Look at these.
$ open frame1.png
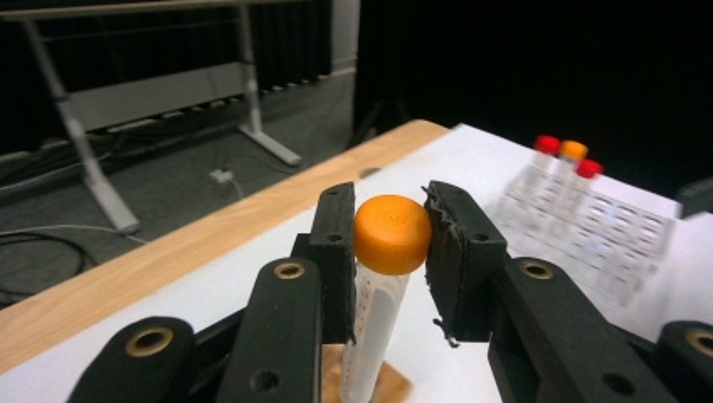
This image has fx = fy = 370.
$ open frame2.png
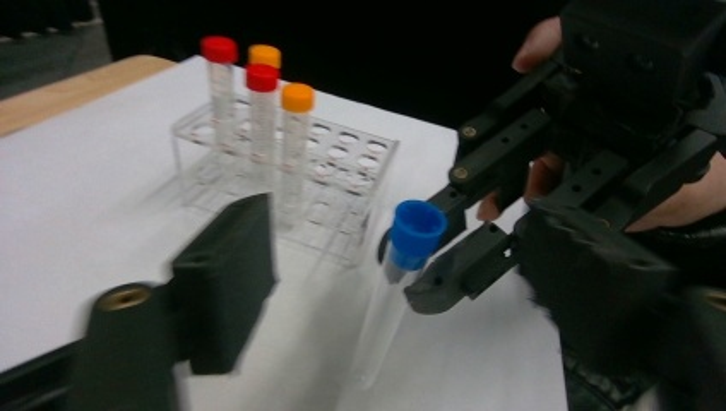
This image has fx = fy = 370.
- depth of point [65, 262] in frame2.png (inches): 10
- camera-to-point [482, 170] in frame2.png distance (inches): 6
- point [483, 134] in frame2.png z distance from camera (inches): 6
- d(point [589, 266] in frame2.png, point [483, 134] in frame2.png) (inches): 4
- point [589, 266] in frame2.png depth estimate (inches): 3
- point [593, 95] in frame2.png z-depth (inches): 6
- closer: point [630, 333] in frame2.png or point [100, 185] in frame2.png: point [630, 333] in frame2.png
